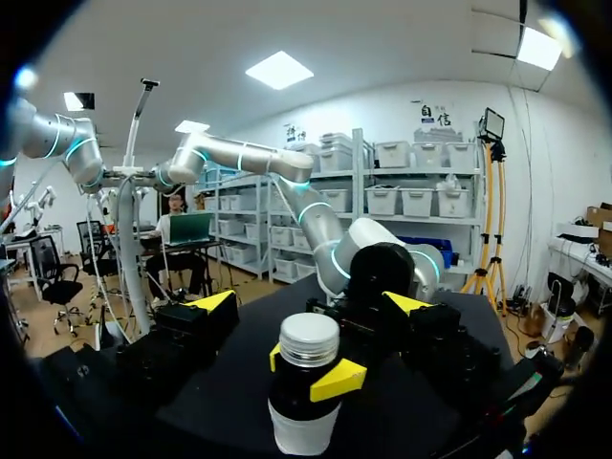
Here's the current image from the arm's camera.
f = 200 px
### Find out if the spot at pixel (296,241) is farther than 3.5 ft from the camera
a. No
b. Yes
b

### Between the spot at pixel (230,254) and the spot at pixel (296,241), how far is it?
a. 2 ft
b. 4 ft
b

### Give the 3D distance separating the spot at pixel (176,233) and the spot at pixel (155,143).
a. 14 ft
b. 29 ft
a

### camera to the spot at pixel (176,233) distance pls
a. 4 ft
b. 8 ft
a

